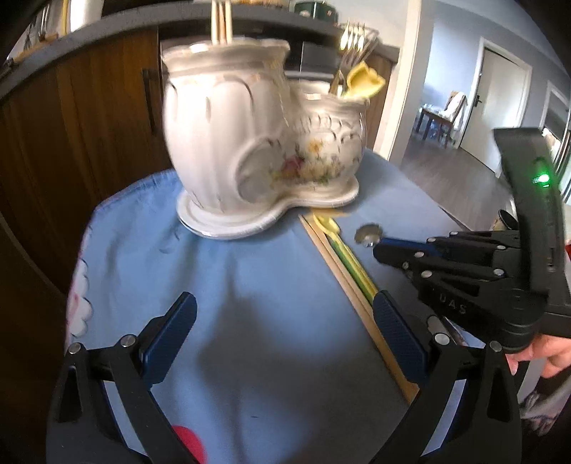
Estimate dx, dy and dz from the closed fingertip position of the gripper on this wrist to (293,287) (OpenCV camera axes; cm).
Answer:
(0.9, 0.4, 2.8)

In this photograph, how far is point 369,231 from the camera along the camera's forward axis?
0.201m

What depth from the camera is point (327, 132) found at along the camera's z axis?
14.9 cm

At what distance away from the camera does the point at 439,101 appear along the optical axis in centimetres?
221.1

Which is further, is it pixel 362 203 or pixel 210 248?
pixel 362 203

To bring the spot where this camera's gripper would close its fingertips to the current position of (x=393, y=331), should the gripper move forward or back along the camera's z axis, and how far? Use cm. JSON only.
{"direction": "back", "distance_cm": 4.7}

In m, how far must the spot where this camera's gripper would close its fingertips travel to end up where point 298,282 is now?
0.034

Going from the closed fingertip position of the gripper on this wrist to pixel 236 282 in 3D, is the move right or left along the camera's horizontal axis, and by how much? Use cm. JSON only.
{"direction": "left", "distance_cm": 3.3}

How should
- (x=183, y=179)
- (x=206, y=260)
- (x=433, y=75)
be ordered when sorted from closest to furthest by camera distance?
(x=183, y=179)
(x=206, y=260)
(x=433, y=75)

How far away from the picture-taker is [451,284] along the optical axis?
0.098 m

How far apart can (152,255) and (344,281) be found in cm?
15.7

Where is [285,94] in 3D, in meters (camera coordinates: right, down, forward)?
(0.002, -0.090, 0.121)

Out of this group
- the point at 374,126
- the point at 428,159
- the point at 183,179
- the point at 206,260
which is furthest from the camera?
the point at 428,159

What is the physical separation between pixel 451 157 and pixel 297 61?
263.9 centimetres

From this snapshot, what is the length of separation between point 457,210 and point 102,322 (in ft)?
5.815

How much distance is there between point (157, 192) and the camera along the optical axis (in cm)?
21.4

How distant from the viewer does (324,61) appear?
0.531 m

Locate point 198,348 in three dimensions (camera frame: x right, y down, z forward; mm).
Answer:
(-53, 72, 118)

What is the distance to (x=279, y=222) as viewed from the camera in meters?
0.205

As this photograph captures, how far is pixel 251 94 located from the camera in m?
0.103

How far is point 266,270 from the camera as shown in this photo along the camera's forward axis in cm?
16.7

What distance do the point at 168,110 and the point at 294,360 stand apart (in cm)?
17.5

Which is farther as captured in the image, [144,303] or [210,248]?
[210,248]

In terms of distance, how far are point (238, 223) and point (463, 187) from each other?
2.220m

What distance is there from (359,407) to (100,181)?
0.548m

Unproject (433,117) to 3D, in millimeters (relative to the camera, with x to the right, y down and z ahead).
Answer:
(2048, -1593, 2153)

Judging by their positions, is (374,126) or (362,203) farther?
(374,126)
